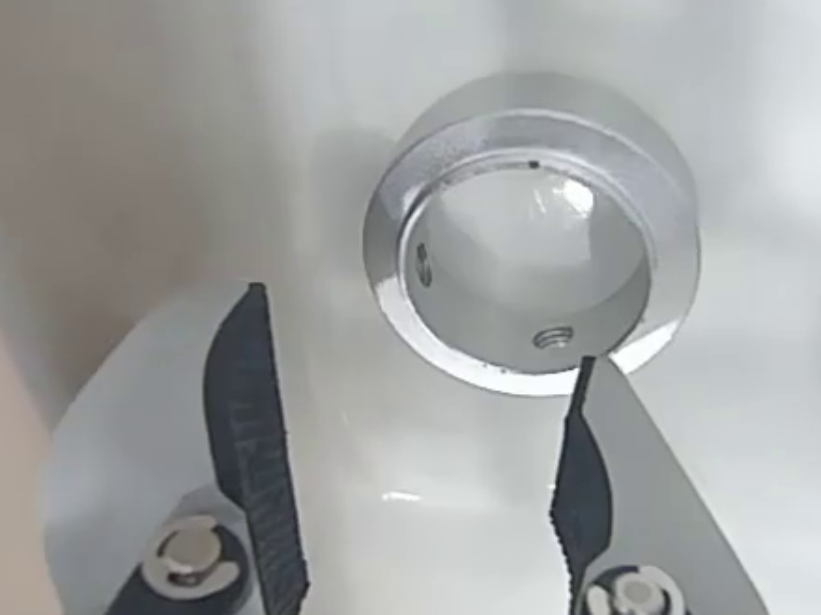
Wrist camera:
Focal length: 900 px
> Say the shaft collar is blown leftward. Does it drift toward the edge or the middle of the image?
The middle.
> For someone looking through this camera's viewfinder, is the shaft collar on their right or left?
Right.
